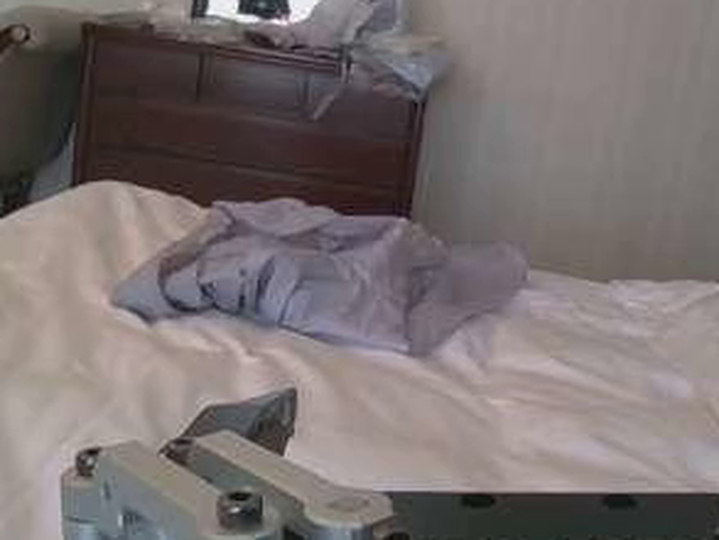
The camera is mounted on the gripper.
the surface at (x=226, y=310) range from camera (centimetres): 125.1
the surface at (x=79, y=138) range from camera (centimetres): 332.9
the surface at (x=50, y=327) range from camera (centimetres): 113.2
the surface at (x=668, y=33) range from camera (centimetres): 347.0
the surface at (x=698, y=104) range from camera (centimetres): 351.6
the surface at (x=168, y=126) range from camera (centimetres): 329.2
